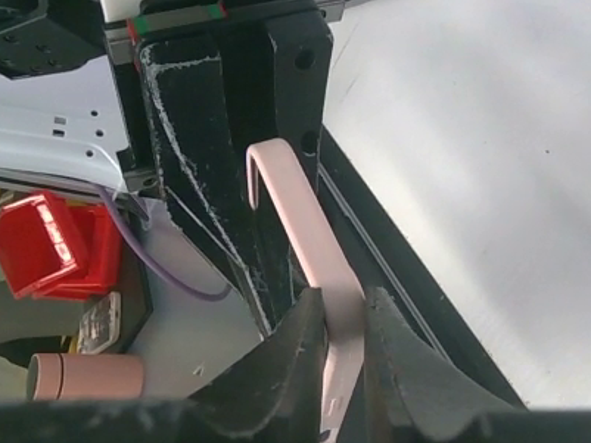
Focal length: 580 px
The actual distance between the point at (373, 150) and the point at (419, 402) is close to 0.422m.
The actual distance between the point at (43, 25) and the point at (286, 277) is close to 0.156m.
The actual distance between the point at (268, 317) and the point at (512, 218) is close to 0.207m.
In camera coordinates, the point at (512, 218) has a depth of 0.360m.
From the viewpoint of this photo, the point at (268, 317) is 0.222m away.
